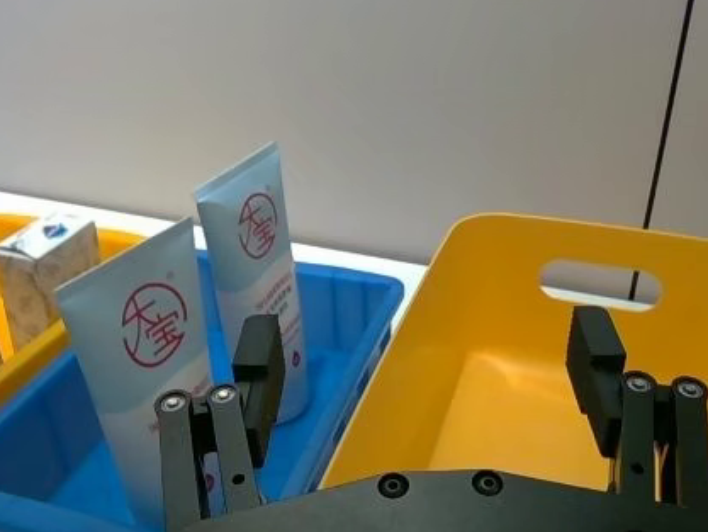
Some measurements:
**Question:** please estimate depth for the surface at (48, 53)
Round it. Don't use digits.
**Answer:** Sixty-one centimetres

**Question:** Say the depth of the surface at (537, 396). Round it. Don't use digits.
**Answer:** Forty-two centimetres

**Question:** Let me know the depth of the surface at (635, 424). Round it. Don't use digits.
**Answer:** Fourteen centimetres

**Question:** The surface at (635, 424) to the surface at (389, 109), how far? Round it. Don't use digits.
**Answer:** Forty-one centimetres

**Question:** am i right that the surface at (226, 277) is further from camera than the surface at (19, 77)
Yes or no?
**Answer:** No

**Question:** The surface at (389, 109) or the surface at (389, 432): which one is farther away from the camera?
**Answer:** The surface at (389, 109)

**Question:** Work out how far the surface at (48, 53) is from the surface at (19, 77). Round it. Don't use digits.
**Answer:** Five centimetres

